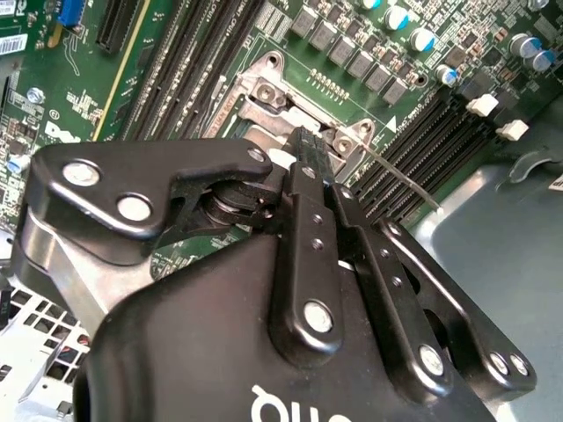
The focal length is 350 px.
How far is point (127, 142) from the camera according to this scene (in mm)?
86

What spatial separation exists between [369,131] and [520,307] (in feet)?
0.336

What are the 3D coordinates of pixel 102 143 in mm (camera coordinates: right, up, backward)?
(-41, 15, -81)

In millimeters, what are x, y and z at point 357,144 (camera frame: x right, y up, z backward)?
(40, 33, -178)

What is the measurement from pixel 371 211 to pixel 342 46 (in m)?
0.093

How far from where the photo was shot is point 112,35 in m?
0.154

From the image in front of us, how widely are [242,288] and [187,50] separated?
13.1cm

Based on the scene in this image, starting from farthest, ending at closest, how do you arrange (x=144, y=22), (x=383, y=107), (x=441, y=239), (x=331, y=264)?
1. (x=441, y=239)
2. (x=383, y=107)
3. (x=144, y=22)
4. (x=331, y=264)

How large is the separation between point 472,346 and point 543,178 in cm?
10.6

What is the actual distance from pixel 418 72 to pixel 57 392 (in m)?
0.258

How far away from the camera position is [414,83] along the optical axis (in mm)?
166

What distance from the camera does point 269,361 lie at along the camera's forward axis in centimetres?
6.3

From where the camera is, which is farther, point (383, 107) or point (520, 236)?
point (383, 107)

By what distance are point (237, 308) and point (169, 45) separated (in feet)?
0.454

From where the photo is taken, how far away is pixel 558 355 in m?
0.117

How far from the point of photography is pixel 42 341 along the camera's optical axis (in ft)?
0.846

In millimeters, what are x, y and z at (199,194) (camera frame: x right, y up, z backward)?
(-23, 4, -101)

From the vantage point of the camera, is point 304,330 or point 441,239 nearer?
point 304,330

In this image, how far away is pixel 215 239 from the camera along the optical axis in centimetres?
22.8

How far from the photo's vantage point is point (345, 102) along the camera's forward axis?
0.173m

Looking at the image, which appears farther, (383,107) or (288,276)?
(383,107)

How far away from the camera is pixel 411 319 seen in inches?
3.18

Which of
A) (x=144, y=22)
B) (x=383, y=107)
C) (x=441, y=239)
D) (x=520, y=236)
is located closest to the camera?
(x=144, y=22)
